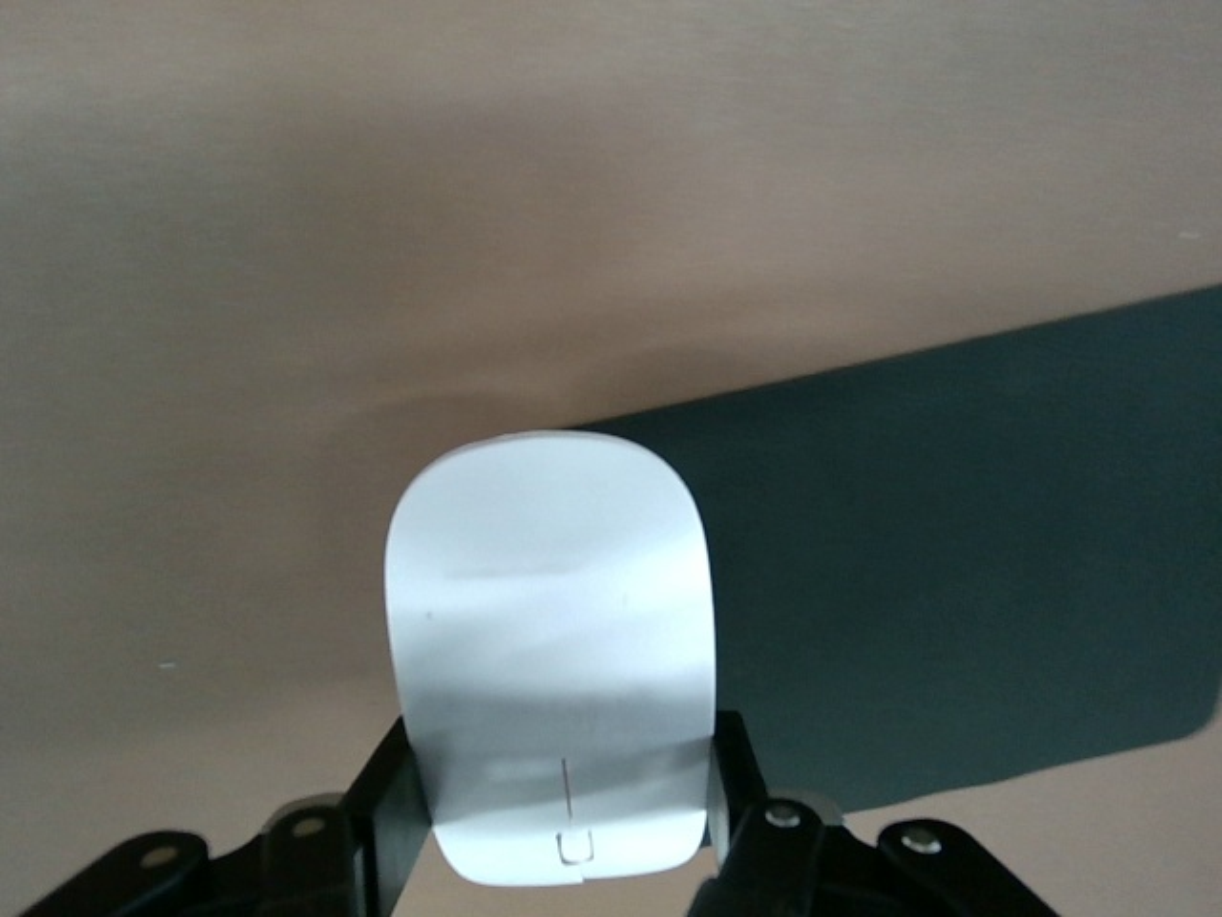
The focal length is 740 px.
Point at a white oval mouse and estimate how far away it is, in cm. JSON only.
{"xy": [550, 642], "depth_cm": 13.7}
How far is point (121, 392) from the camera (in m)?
0.169
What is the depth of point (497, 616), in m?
0.134
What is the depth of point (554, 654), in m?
0.138
